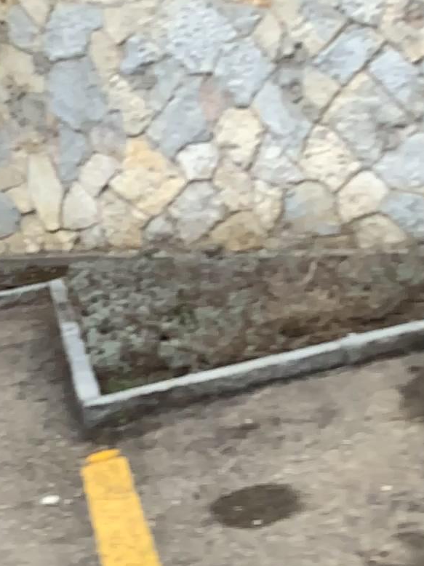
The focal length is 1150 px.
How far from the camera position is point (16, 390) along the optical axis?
188 inches

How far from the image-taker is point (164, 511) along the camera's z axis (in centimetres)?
339

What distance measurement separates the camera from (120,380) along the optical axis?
4478 mm

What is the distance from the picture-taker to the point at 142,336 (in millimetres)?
4589

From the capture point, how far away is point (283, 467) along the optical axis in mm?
3536

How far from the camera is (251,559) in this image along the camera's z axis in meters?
3.01

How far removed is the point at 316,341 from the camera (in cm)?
458
